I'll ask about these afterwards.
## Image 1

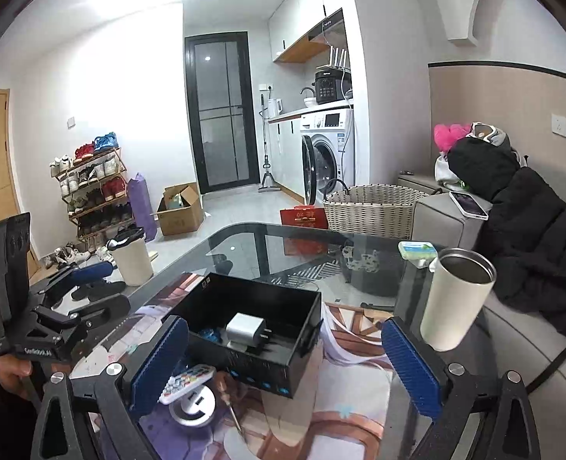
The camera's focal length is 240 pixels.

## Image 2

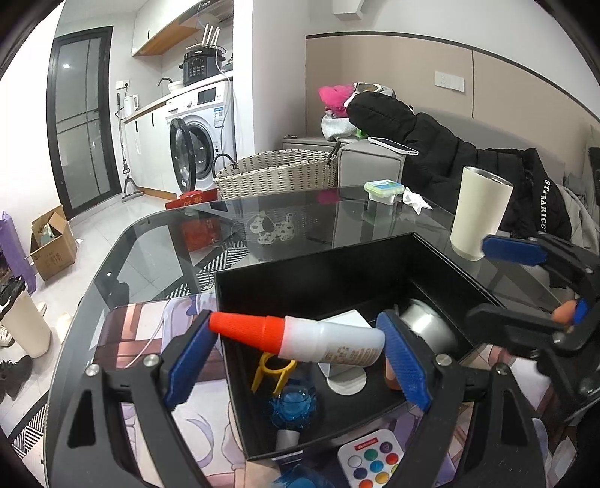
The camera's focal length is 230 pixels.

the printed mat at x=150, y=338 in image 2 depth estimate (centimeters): 17.6
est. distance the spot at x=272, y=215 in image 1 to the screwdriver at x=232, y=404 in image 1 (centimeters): 195.2
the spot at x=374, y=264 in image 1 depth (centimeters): 47.2
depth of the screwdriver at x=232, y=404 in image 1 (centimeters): 20.5
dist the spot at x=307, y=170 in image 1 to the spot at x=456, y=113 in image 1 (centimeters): 110.3
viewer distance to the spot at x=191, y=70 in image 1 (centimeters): 219.6
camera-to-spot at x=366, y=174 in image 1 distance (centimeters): 117.3
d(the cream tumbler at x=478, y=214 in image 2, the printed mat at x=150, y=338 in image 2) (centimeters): 41.7
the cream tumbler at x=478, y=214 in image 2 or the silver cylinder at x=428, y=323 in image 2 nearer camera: silver cylinder
